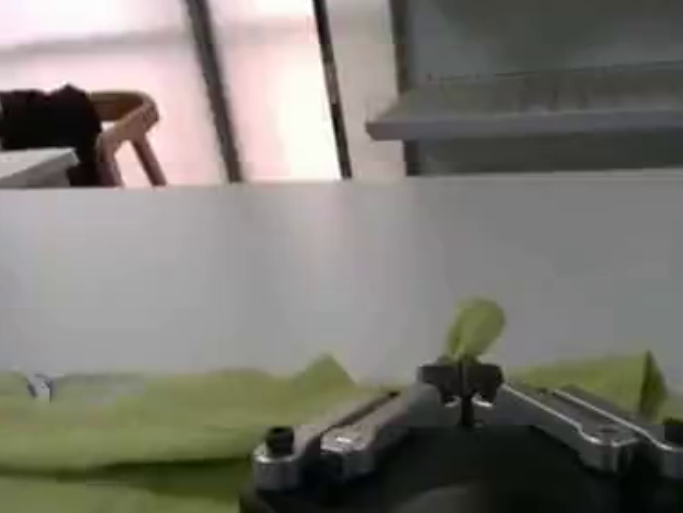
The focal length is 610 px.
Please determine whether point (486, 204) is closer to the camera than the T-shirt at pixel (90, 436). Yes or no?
No
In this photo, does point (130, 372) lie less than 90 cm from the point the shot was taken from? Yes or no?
Yes
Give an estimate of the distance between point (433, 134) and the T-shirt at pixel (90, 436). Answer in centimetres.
94.4 cm
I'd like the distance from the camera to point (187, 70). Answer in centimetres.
202.6 cm
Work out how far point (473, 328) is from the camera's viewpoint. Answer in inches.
13.1 in
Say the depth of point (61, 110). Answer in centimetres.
191.7 cm
